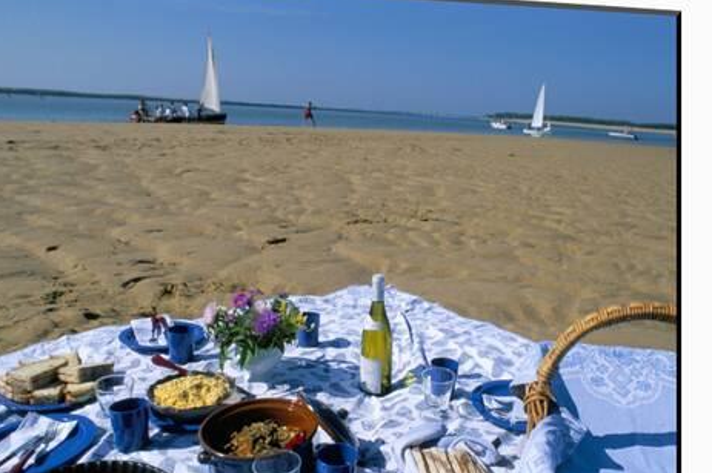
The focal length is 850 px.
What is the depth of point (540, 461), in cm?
146.6
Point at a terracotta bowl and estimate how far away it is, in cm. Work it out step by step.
Location: (237, 420)
Edges: (202, 463), (312, 412)
Span in pixels = sqrt((312 - 202)**2 + (463 - 412)**2) = 121 px
Actual span ~ 23.2 cm
Distance = focal length * actual span / span in pixels = 850 * 23.2 / 121 = 163.0 cm
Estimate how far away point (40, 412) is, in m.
1.781
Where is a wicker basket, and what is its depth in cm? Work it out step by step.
Location: (568, 341)
Edges: (523, 398), (674, 304)
Span in pixels = sqrt((674 - 523)**2 + (398 - 304)**2) = 178 px
Actual span ~ 32.6 cm
Distance = focal length * actual span / span in pixels = 850 * 32.6 / 178 = 155.7 cm
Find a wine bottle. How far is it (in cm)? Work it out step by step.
Location: (375, 344)
Edges: (375, 393), (379, 275)
Span in pixels = sqrt((379 - 375)**2 + (393 - 275)**2) = 118 px
Actual span ~ 26.3 cm
Distance = focal length * actual span / span in pixels = 850 * 26.3 / 118 = 189.4 cm
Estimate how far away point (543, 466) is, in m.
1.460
